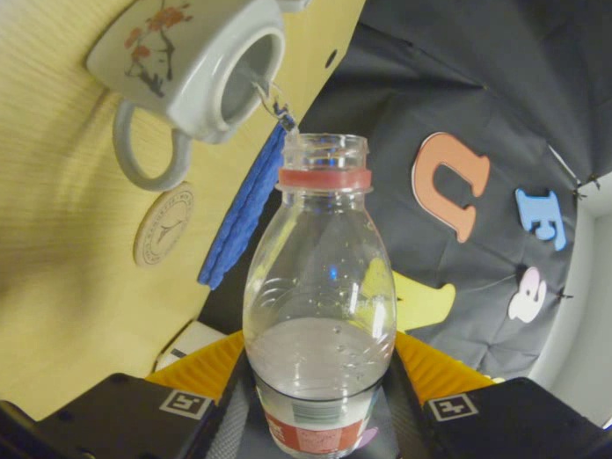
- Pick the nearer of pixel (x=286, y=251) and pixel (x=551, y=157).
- Pixel (x=286, y=251) is the nearer one.
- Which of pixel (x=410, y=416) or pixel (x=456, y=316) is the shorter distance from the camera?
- pixel (x=410, y=416)
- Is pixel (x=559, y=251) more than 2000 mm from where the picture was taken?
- no
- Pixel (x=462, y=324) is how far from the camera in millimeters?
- Estimated at 765 mm.
